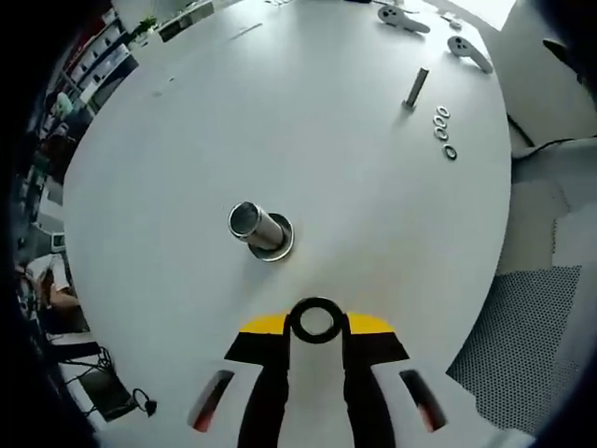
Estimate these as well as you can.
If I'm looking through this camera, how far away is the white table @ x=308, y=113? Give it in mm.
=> 183
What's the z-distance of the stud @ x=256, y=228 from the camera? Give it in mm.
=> 91
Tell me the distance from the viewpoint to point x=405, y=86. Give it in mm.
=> 192
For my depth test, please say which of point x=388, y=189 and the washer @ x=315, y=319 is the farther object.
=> point x=388, y=189
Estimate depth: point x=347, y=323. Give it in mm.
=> 91
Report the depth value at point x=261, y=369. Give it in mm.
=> 57
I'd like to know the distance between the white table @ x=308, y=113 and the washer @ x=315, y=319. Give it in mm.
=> 192
